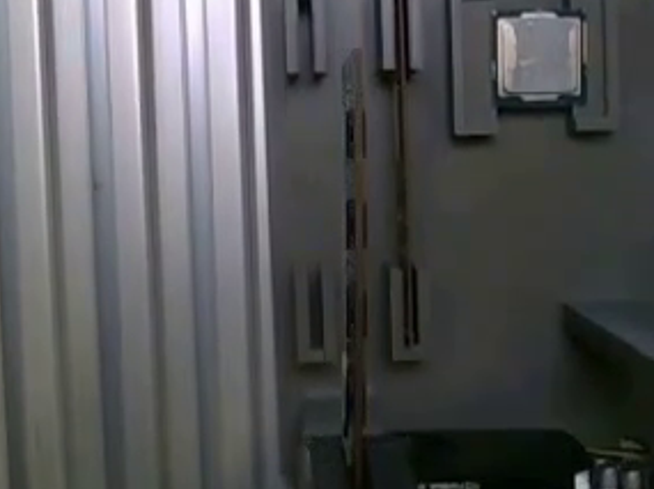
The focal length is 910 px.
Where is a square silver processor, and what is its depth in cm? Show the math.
Location: (540, 44)
Edges: (539, 12), (539, 102)
Apparent size = 102 - 12 = 90 px
Real size ≈ 3.4 cm
Distance = focal length × real size / apparent size = 910 × 3.4 / 90 = 34.4 cm
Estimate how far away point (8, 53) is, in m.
0.361
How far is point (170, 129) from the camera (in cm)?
36.3
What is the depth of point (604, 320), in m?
0.330
